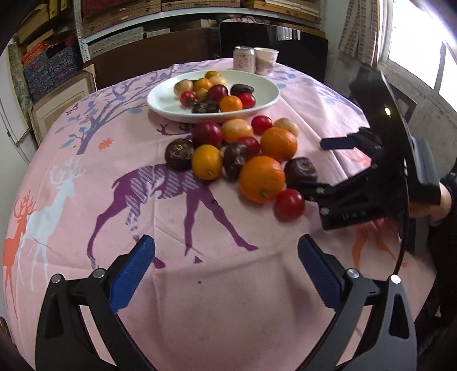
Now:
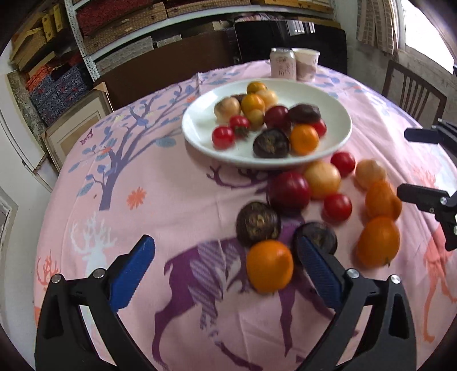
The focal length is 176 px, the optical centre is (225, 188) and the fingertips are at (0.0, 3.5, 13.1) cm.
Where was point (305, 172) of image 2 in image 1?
[222, 123]
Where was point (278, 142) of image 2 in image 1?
[209, 107]
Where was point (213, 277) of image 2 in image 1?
[143, 188]
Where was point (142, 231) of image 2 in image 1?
[104, 163]
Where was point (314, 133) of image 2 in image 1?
[238, 101]
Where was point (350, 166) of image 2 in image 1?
[267, 125]
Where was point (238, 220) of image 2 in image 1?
[166, 149]
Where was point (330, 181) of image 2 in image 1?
[241, 129]
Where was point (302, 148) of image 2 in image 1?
[226, 110]
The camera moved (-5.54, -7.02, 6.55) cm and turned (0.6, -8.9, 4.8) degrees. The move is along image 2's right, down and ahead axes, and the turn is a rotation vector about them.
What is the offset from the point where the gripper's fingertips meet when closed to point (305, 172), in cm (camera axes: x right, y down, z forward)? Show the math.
Match in image 1: (222, 123)
Lens distortion: too large to triangulate
Depth by eye ≈ 16.3 cm
Right of the camera ≈ 7.9 cm
Down from the camera ≈ -1.6 cm
From the fingertips = (right, down, depth) - fingertips = (7.9, -1.6, 16.3) - (0.0, 3.5, 13.1) = (7.9, -5.1, 3.2) cm
Is that point where the fingertips would close? no
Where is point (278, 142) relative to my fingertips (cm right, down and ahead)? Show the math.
Match in image 1: (209, 107)
Lens distortion: too large to triangulate
Depth by eye ≈ 18.9 cm
Right of the camera ≈ 5.9 cm
Down from the camera ≈ -5.2 cm
From the fingertips = (right, down, depth) - fingertips = (5.9, -5.2, 18.9) - (0.0, 3.5, 13.1) = (5.9, -8.7, 5.8) cm
Is that point where the fingertips would close? no
